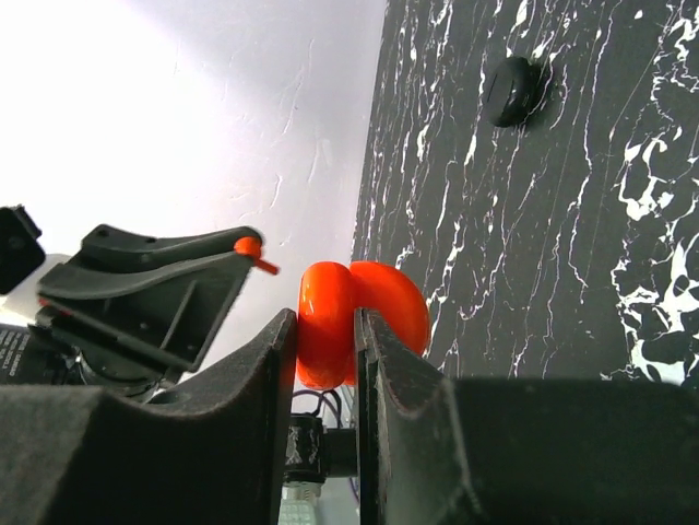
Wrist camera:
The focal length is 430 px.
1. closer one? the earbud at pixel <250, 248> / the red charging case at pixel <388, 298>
The red charging case.
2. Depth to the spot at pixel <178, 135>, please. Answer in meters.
Approximately 0.705 meters.
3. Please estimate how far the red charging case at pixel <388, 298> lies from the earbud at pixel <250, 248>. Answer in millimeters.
Around 103 millimeters, point to point.
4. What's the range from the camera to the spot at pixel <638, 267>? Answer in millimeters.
The depth is 211 millimeters.
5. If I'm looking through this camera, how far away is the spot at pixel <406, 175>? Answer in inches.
About 21.3 inches.
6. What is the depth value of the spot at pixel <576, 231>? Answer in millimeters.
About 255 millimeters.
